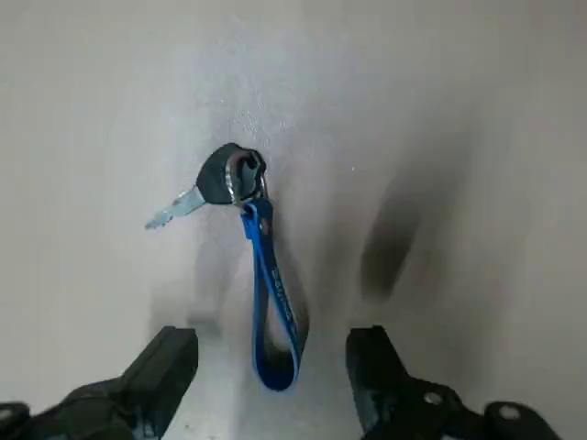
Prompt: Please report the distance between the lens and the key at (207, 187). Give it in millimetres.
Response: Roughly 166 mm from the viewpoint.

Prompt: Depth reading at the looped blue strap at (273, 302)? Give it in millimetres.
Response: Close to 182 mm.

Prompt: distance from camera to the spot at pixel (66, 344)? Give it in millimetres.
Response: 187 mm or so.

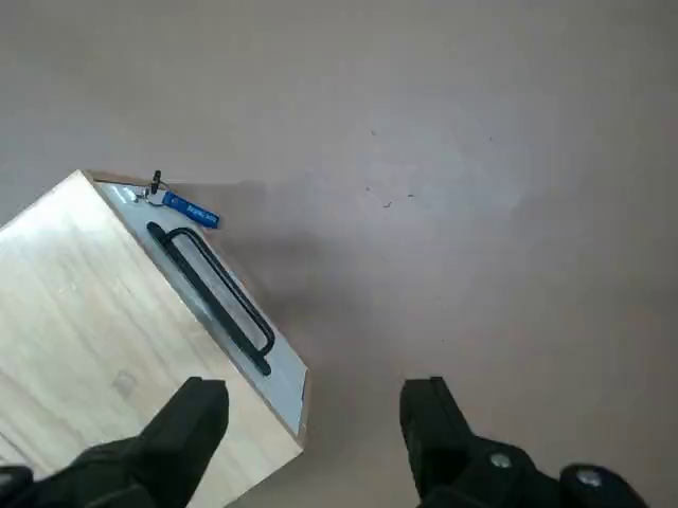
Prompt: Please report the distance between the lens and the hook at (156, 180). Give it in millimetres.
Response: Roughly 479 mm from the viewpoint.

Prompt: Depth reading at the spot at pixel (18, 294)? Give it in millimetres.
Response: Close to 385 mm.

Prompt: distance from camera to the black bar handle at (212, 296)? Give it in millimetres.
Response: 448 mm or so.

